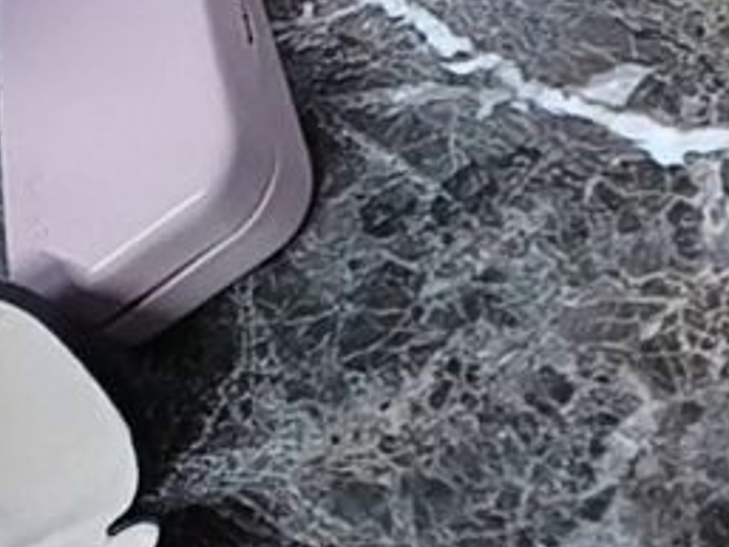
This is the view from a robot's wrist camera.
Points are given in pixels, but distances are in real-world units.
**Question:** Find the distance between the point at (506, 491) and the point at (506, 15). Reply in plain English.
**Answer:** My estimate is 9.7 cm.

**Question:** Is the point at (506, 491) out past 20 cm from the camera? True or false?
**Answer:** False

**Question:** From where this photo was taken, how far away is the point at (137, 126)? Reply in plain English.
**Answer:** 20.0 cm.

**Question:** Are the camera and the point at (650, 199) separated by more than 30 cm? True or false?
**Answer:** False

**Question:** Report the point-to-point distance between the point at (321, 191) and the point at (137, 126). Reply in plain English.
**Answer:** Just about 4.2 cm.

